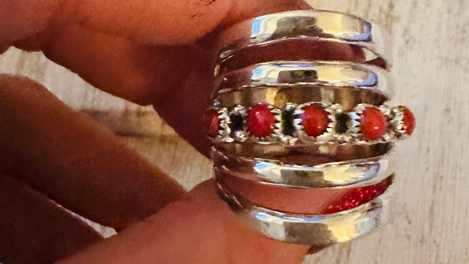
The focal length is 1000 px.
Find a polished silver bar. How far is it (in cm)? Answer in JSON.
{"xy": [304, 172], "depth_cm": 11.3}
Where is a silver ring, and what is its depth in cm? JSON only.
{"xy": [305, 121], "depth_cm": 11.5}
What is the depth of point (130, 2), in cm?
12.4
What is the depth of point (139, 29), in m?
0.127
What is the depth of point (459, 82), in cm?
16.0
